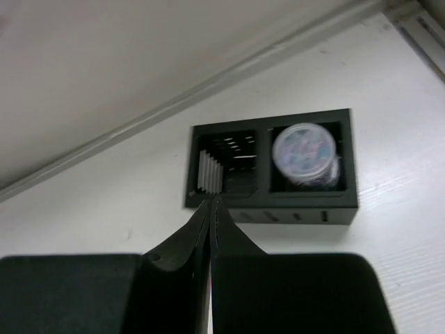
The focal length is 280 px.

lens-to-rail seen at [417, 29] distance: 17.3 in
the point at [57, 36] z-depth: 15.0 in
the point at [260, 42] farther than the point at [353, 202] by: 10.0 in
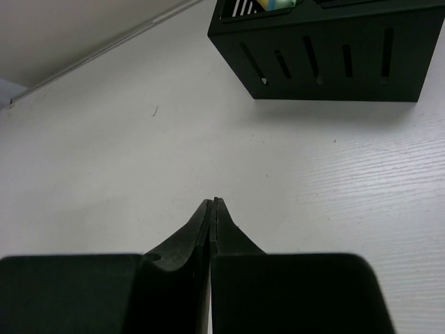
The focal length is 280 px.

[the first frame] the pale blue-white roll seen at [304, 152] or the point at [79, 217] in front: The pale blue-white roll seen at [304, 152]
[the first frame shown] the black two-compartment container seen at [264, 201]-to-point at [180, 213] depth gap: 6.9 in
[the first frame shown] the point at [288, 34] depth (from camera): 20.4 in
